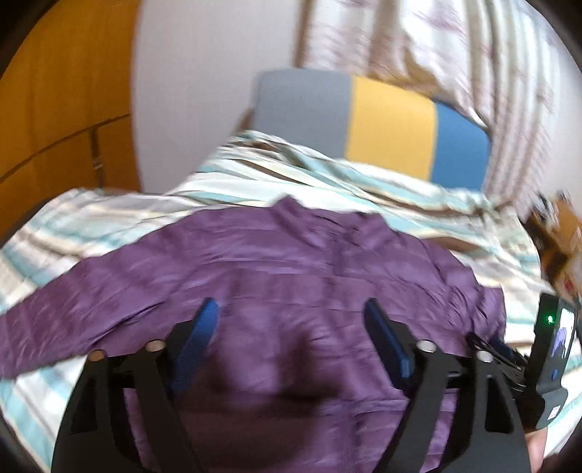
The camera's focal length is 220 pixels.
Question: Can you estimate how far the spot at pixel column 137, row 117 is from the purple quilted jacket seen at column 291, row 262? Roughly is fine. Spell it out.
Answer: one hundred fifty-eight centimetres

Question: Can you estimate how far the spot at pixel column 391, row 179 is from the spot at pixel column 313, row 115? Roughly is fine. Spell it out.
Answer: thirty-nine centimetres

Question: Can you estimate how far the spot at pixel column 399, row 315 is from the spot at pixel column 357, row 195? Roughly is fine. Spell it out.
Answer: fifty-two centimetres

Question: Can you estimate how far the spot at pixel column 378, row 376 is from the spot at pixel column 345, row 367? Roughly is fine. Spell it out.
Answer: three centimetres

